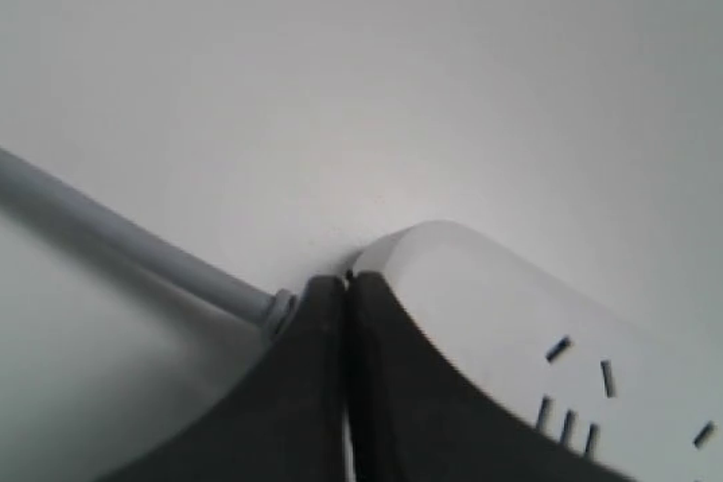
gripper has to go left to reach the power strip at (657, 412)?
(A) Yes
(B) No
(B) No
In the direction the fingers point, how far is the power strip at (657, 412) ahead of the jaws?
0.8 in
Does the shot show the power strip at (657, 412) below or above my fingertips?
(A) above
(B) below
(B) below
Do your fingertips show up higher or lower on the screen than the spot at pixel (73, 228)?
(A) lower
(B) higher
(A) lower
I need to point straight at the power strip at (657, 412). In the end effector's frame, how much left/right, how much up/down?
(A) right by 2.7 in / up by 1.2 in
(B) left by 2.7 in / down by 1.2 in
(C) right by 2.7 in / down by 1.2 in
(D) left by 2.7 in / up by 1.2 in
(C) right by 2.7 in / down by 1.2 in
